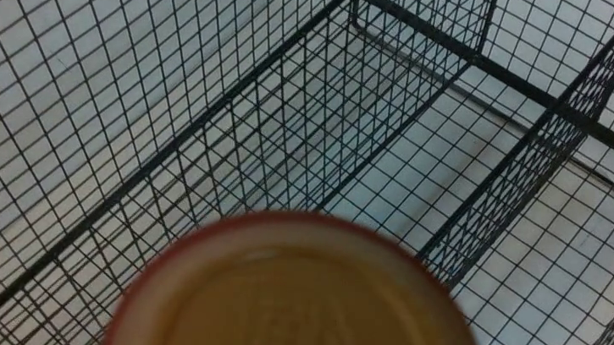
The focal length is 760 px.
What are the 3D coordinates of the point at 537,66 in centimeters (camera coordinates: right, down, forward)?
(15.7, -7.3, 53.7)

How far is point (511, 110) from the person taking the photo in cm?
51.8

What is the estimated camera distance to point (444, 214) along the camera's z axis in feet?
1.55

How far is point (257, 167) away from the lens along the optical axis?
48.9 centimetres

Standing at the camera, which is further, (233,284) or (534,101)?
(534,101)

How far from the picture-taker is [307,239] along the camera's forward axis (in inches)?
3.03

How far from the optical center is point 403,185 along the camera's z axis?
483 millimetres

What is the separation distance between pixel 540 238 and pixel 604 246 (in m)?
0.04

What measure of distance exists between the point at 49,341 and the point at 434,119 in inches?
10.96

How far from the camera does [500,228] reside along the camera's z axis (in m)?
0.45

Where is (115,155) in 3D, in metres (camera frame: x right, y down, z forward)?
(-0.122, -0.011, 0.480)

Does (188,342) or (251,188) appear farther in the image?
(251,188)

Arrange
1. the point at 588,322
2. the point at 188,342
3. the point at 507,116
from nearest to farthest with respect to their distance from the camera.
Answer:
the point at 188,342 < the point at 588,322 < the point at 507,116

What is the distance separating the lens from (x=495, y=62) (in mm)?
540

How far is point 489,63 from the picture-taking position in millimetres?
534

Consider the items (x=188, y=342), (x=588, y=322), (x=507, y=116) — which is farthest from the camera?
(x=507, y=116)

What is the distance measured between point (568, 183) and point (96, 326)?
0.975ft

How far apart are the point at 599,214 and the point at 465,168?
8.1 cm

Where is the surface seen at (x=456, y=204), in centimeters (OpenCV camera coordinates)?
(9.1, 1.9, 47.6)

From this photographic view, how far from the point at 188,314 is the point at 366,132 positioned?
0.43m

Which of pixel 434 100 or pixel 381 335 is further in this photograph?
pixel 434 100

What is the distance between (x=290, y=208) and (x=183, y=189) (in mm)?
70

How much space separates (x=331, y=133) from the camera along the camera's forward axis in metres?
0.50
